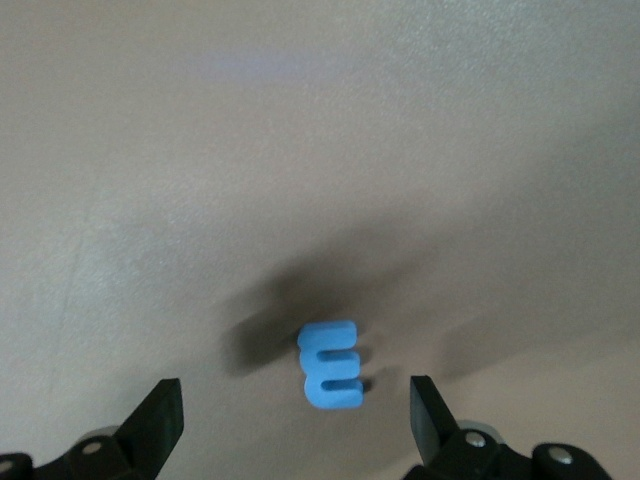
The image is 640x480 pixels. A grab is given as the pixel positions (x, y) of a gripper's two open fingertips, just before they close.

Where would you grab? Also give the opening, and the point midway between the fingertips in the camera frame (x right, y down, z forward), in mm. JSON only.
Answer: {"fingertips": [[277, 367], [385, 361]], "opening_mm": 46, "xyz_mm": [4, 52, 164]}

